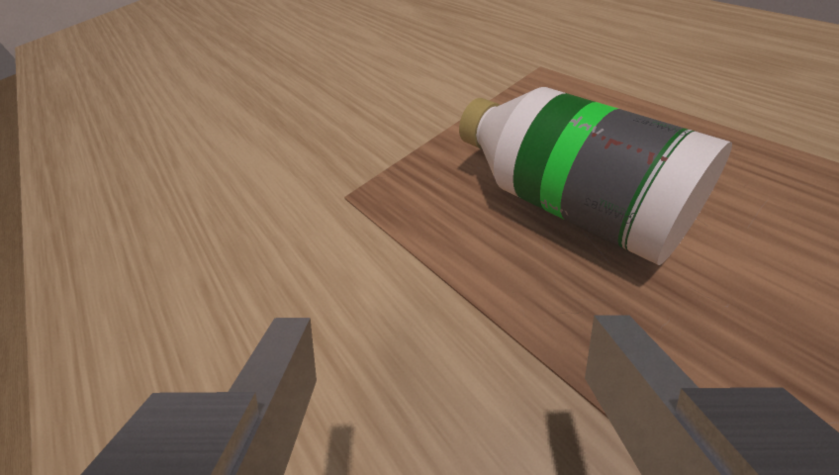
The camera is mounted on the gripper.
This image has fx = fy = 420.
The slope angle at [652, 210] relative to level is 62°.
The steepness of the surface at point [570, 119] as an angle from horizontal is 14°.
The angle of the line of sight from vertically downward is 42°.
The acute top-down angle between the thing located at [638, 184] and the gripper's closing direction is 46°.
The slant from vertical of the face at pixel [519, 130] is 50°.
